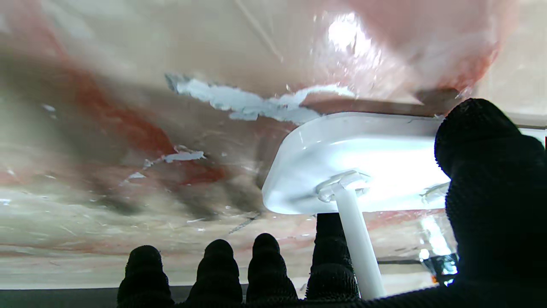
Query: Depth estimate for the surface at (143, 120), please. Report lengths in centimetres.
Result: 7.7 cm
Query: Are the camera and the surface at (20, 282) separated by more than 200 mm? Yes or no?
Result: yes
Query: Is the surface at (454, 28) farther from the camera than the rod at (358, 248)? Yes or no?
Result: no
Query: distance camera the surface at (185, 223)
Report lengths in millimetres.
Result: 182 mm
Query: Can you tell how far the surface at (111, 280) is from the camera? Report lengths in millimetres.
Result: 349 mm
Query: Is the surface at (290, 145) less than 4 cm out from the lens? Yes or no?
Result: no
